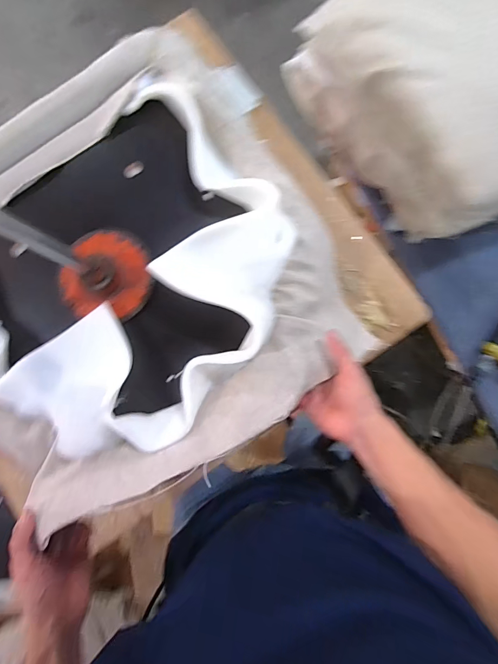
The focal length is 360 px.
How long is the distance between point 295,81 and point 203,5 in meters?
1.500

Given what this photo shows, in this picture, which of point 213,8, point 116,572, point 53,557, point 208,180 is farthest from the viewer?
point 213,8

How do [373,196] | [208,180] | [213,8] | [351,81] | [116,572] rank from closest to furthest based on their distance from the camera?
[208,180] < [116,572] < [351,81] < [373,196] < [213,8]

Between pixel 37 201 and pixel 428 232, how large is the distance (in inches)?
30.15

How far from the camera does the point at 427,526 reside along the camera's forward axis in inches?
15.62

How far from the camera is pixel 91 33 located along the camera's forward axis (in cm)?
157.4

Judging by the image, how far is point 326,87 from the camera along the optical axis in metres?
0.727

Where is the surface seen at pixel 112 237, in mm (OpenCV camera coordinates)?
(-210, -145, 509)

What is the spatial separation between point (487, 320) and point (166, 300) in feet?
2.488

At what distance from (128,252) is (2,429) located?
29.9cm

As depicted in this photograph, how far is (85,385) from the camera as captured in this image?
0.486m

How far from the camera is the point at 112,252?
1.633 ft

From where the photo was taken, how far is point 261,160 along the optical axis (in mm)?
498

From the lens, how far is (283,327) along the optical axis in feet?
1.623

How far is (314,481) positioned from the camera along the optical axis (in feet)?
1.705

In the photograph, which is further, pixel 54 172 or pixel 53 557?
pixel 54 172

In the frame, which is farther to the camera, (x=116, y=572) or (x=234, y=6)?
(x=234, y=6)

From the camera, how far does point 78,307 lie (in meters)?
0.515

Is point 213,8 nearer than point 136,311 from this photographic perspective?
No

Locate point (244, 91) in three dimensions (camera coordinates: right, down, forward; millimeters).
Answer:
(-11, -413, 574)

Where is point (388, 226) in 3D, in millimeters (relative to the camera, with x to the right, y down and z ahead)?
(321, -259, 881)

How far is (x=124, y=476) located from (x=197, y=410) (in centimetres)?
11.7

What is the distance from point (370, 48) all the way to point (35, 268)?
26.46 inches
